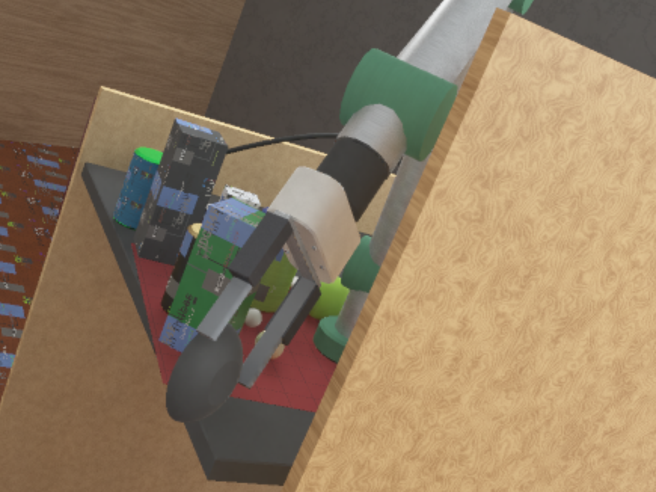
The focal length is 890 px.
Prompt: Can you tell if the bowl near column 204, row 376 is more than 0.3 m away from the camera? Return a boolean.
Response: True

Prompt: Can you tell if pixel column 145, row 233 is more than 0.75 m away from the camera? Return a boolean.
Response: True

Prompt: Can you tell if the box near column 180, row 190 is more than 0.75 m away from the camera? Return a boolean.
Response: True

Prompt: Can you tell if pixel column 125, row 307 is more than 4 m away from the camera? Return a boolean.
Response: False

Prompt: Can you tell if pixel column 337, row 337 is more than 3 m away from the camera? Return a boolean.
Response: False

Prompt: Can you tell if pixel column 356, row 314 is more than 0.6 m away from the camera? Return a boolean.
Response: True

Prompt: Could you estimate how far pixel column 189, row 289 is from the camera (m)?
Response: 1.1

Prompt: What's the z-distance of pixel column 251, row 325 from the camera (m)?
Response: 1.3

